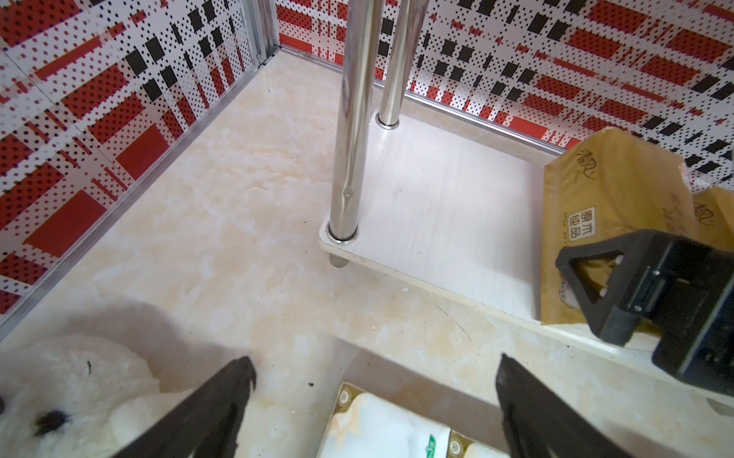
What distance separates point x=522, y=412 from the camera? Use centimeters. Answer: About 7.7 centimeters.
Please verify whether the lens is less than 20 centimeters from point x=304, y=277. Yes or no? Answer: No.
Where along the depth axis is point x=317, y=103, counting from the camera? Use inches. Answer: The depth is 16.4 inches.
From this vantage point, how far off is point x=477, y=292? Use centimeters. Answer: 23.9 centimeters from the camera.
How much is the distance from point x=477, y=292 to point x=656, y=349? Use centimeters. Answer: About 11.4 centimeters, straight-line.
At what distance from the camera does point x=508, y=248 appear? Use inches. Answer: Roughly 10.5 inches from the viewpoint.
